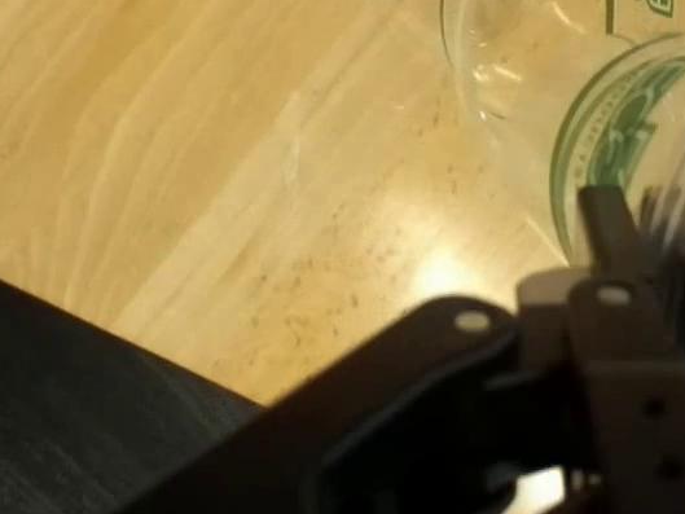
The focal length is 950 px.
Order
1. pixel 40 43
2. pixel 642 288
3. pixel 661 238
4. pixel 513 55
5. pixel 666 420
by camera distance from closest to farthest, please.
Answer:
pixel 666 420, pixel 642 288, pixel 661 238, pixel 40 43, pixel 513 55

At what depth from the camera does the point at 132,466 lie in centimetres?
125.3

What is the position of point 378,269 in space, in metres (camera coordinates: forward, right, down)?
(0.394, 0.015, 0.005)

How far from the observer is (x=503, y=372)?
0.378ft

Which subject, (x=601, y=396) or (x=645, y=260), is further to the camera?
(x=645, y=260)

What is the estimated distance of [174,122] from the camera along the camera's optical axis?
0.352m

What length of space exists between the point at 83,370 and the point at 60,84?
89.2 cm

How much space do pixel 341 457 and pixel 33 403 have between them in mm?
1151

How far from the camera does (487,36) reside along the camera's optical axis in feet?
1.194

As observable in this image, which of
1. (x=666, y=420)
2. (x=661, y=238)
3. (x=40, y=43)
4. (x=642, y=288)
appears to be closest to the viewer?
(x=666, y=420)

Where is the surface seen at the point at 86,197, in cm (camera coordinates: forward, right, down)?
(35.6, -9.0, -2.2)

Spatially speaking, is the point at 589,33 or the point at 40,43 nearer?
the point at 40,43

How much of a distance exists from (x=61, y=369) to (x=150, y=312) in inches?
33.20

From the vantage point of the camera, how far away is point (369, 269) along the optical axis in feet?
1.291

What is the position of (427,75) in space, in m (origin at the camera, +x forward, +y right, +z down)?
(0.367, 0.033, -0.071)

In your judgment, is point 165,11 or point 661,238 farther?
point 165,11

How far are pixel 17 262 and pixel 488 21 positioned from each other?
0.635 ft

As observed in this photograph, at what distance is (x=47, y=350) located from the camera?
116.5 centimetres

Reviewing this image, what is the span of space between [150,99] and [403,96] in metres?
0.093

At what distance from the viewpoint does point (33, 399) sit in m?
1.181

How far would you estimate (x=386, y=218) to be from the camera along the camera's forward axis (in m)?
0.386

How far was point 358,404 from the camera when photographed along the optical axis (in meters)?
0.104

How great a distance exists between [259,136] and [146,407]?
0.916 m
